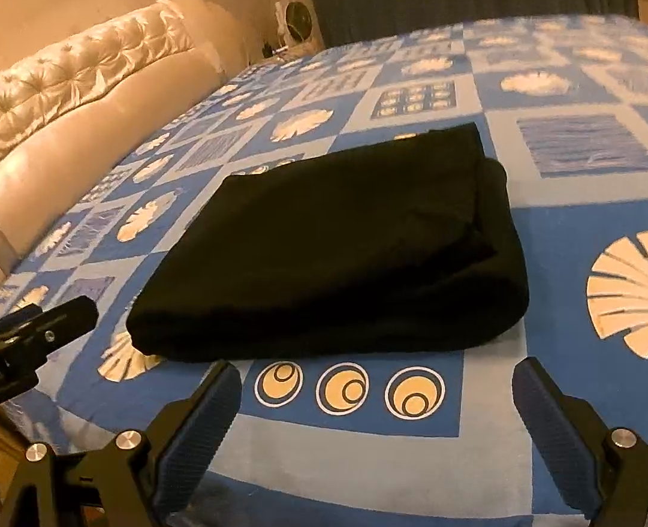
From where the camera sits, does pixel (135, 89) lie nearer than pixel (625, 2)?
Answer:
yes
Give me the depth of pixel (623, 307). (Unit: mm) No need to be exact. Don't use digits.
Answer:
one hundred seventy millimetres
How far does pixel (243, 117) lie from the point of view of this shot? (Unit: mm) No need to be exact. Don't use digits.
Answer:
eight hundred eighty-one millimetres
